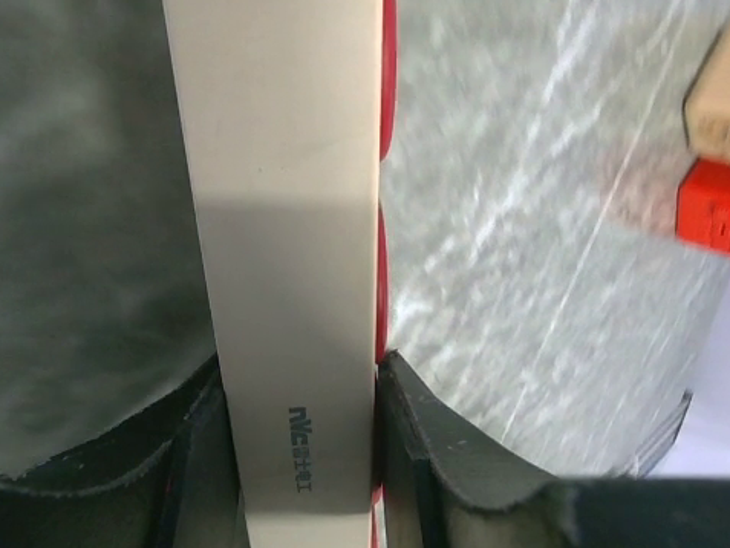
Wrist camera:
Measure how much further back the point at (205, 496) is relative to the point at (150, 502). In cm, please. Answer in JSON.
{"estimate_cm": 2.4}
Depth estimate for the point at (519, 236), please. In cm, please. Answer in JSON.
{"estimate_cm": 26.1}
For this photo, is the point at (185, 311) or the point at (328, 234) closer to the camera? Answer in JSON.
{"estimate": "point at (328, 234)"}
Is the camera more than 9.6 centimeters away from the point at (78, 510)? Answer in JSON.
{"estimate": false}
